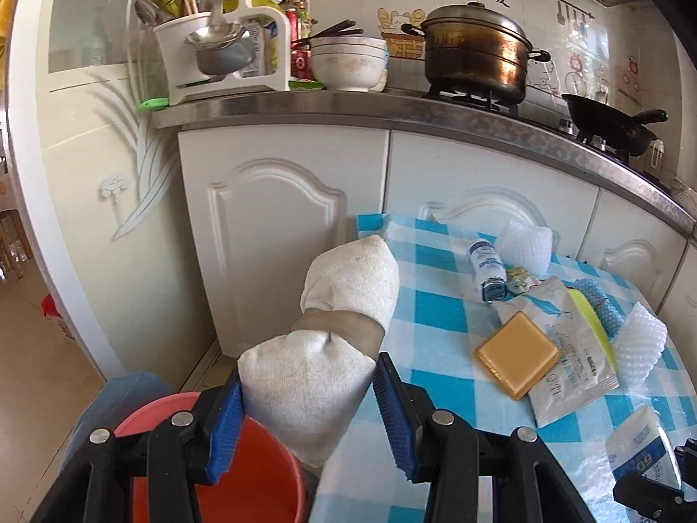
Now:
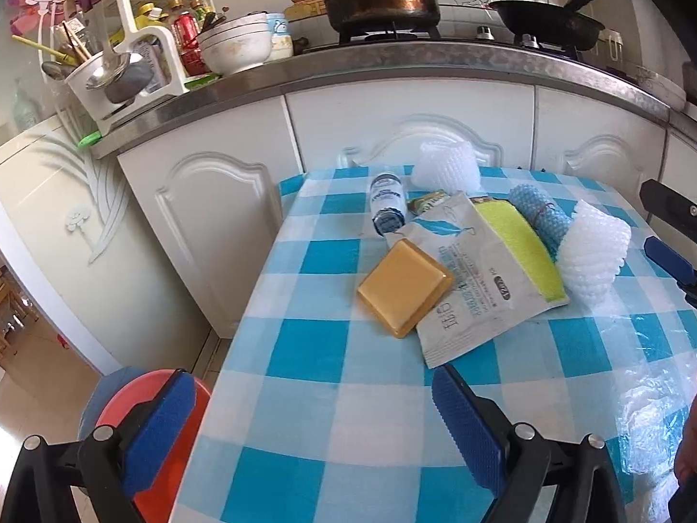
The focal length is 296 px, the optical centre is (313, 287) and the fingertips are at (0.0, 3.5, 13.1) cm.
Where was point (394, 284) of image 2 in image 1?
[513, 351]
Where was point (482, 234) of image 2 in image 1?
[577, 320]
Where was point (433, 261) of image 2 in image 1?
[546, 336]
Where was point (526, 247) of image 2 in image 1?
[600, 335]
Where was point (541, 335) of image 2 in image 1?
[601, 405]
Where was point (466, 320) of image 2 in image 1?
[567, 390]
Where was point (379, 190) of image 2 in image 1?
[486, 257]
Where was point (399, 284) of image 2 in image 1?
[518, 352]
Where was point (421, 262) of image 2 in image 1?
[538, 336]
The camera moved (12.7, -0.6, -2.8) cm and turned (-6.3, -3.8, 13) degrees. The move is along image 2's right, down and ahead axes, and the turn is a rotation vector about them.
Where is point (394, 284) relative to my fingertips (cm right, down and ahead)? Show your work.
Same point in image 1: (513, 351)
Lens distortion: too large to triangulate
Depth by eye ~ 22.1 cm
Right of the camera ~ 6.3 cm
Down from the camera ~ -0.2 cm
From the fingertips = (right, down, depth) - fingertips = (6.3, -0.2, 22.1) - (0.0, 3.5, 13.1) = (6.3, -3.7, 9.0) cm
Would the fingertips close on that exact spot? no
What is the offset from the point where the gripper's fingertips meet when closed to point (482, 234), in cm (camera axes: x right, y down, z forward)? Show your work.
Same point in image 1: (577, 320)
Lens distortion: too large to triangulate
Depth by eye ~ 20.5 cm
Right of the camera ~ 13.5 cm
Down from the camera ~ -4.2 cm
From the fingertips = (right, down, depth) - fingertips = (13.5, -4.2, 20.5) - (0.0, 3.5, 13.1) = (13.5, -7.7, 7.4) cm
Would the fingertips close on that exact spot? no
